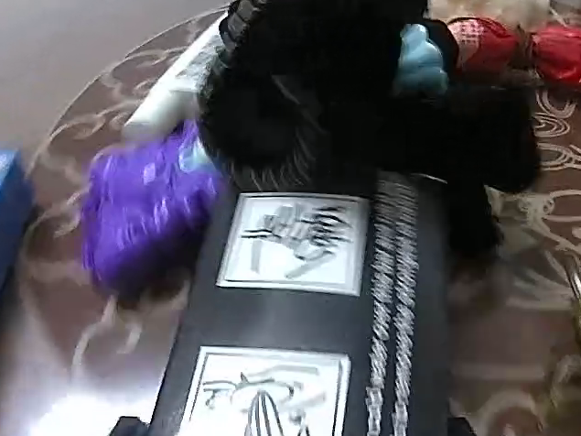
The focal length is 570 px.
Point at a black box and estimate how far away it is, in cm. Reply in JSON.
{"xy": [298, 433], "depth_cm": 10.6}
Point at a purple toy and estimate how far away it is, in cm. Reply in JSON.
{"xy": [151, 193], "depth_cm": 18.2}
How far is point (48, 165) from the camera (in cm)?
23.2
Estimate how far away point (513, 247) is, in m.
0.184
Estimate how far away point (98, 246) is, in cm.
17.8
